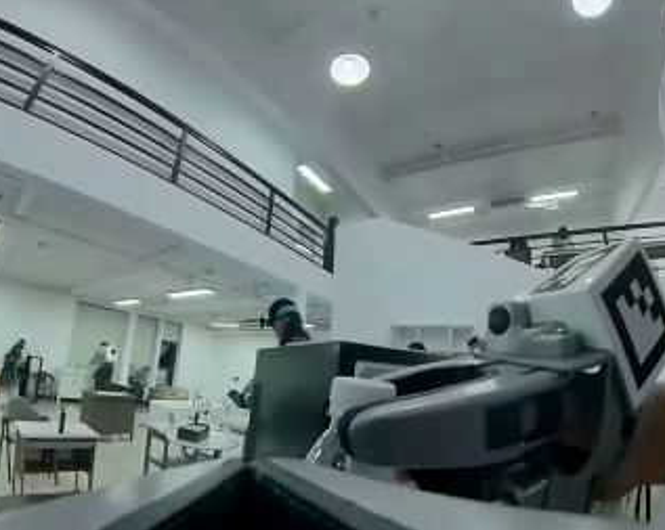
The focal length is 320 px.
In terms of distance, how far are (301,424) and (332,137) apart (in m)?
6.223

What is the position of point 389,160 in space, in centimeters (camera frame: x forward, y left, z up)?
(708.5, -128.2, 229.8)

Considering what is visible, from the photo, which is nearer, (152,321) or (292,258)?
(292,258)

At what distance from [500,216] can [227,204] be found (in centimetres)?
738.6

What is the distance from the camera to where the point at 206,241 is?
3.106 metres

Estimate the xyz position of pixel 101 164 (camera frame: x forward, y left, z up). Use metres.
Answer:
(2.177, 1.872, 0.915)

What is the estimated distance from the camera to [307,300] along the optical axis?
4.897 meters

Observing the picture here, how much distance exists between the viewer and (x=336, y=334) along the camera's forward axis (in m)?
4.964

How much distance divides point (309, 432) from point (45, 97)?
328.7 cm

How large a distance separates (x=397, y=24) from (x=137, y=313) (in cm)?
691.2

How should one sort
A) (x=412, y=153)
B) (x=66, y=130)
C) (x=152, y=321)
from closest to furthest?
(x=66, y=130), (x=152, y=321), (x=412, y=153)

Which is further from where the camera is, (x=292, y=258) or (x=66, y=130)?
(x=292, y=258)

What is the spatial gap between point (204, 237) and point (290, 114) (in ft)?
10.208

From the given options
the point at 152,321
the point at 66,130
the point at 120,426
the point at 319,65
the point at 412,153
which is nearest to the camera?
the point at 66,130

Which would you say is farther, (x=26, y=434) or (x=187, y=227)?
(x=187, y=227)

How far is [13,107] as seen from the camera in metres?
1.527

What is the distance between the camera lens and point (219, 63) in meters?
3.825

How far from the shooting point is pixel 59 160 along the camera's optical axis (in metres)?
1.853

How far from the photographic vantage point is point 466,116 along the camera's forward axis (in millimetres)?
5838

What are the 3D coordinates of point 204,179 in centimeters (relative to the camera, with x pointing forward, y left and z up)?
(349.2, 145.7, 104.8)

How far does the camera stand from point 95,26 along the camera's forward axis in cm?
238.3

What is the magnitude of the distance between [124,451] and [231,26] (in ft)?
20.102

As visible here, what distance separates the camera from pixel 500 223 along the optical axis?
27.885ft
